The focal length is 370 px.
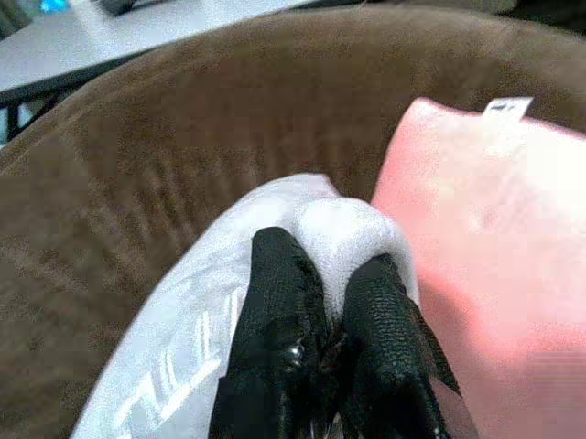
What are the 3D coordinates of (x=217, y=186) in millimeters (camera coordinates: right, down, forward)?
(-86, -35, 414)

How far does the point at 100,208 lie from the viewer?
437 mm

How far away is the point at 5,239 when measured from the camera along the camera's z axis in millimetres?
417

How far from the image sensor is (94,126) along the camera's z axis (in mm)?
427

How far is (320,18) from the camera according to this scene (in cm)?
40.5

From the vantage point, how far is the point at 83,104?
0.43 meters

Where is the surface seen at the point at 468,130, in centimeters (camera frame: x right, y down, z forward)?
(12.1, -6.1, 25.8)

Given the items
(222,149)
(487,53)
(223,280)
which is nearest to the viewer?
(223,280)

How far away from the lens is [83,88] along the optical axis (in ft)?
1.47

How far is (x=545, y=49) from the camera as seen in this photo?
31.2 centimetres

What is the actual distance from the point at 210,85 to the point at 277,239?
0.36 m

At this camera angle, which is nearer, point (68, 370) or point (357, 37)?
point (357, 37)

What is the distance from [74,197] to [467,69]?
0.43 m

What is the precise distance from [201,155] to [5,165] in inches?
9.14

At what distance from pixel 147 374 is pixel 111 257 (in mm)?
409

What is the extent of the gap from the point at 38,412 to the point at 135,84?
1.361 ft

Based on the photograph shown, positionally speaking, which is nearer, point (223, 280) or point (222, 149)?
point (223, 280)

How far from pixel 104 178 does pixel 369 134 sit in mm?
303

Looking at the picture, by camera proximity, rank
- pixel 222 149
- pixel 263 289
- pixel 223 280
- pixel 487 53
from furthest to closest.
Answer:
1. pixel 222 149
2. pixel 487 53
3. pixel 223 280
4. pixel 263 289

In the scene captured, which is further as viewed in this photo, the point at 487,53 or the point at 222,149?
the point at 222,149

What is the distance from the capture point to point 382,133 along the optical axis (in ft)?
1.15

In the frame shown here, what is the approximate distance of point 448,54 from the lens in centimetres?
33.3

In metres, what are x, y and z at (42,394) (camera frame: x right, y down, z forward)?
(-0.309, 0.217, 0.455)
